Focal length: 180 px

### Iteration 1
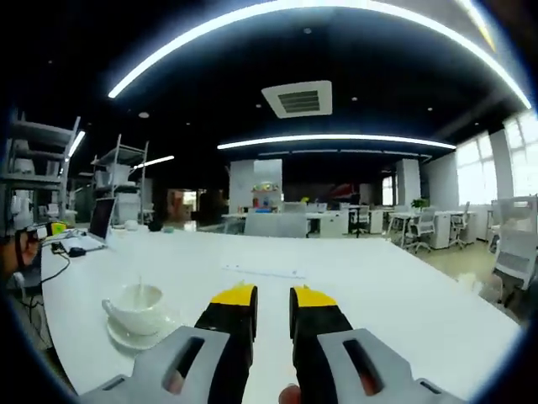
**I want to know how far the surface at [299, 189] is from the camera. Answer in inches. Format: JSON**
{"result_in": 212.0}

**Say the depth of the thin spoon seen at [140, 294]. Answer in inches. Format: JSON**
{"result_in": 8.5}

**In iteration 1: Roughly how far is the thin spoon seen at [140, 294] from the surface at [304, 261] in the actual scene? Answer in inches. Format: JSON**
{"result_in": 21.1}

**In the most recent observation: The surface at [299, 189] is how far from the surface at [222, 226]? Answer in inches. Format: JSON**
{"result_in": 105.1}


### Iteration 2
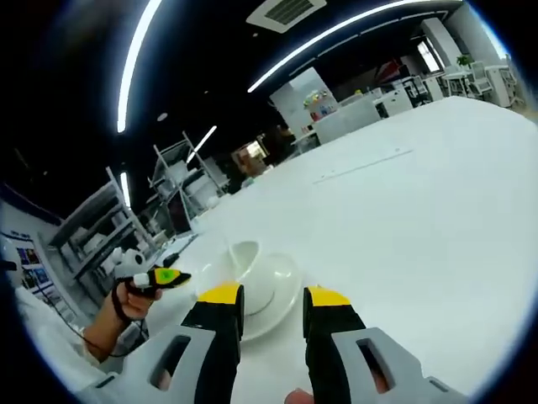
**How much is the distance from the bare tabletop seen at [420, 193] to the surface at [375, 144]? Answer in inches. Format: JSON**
{"result_in": 14.3}


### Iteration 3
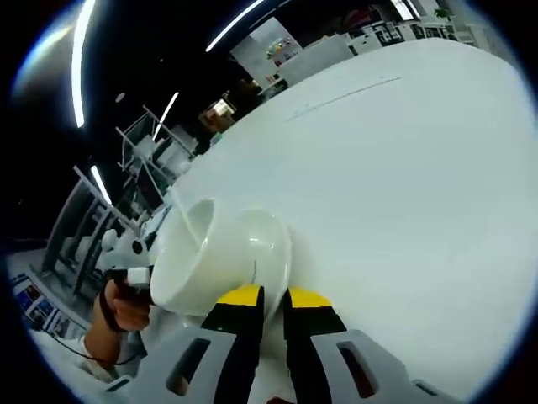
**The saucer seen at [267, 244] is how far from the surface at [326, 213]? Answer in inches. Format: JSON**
{"result_in": 2.3}

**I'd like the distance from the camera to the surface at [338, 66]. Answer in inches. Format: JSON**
{"result_in": 22.6}


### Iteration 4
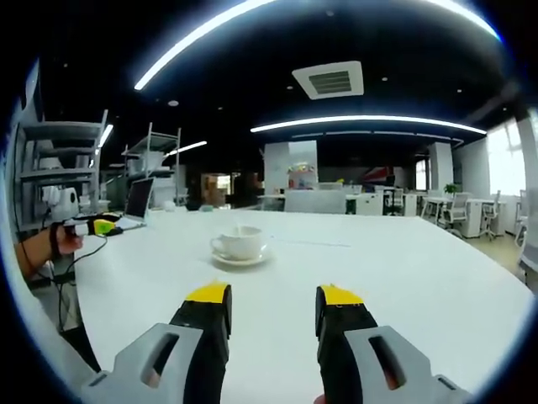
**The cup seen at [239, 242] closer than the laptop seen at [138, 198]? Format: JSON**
{"result": true}

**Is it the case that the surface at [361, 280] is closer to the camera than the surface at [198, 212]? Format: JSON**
{"result": true}

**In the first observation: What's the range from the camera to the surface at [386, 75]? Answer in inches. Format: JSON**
{"result_in": 59.3}

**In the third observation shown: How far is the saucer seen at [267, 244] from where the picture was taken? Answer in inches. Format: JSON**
{"result_in": 6.1}

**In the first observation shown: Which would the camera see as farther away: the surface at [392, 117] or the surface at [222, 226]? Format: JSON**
{"result": "surface at [222, 226]"}

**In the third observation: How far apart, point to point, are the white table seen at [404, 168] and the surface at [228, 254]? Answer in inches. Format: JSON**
{"result_in": 6.2}

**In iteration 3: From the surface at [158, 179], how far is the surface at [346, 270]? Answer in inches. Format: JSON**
{"result_in": 112.7}

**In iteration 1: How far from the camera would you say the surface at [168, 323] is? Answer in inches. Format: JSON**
{"result_in": 8.8}

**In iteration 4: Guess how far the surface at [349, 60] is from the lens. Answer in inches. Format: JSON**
{"result_in": 58.5}

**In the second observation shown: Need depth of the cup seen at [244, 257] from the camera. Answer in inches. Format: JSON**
{"result_in": 8.4}

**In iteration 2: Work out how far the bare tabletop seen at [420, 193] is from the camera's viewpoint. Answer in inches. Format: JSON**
{"result_in": 7.5}

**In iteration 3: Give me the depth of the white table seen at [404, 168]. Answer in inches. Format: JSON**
{"result_in": 4.7}

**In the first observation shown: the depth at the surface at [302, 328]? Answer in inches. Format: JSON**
{"result_in": 2.5}

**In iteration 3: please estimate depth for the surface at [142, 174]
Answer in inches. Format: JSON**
{"result_in": 27.2}

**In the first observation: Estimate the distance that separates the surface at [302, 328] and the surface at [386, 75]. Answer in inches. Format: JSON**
{"result_in": 105.8}

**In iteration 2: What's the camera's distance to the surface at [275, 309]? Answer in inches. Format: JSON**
{"result_in": 7.2}

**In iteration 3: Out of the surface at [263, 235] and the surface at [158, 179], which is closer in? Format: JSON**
{"result": "surface at [263, 235]"}

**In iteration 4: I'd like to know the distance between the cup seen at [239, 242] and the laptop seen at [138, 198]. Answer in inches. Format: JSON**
{"result_in": 32.4}

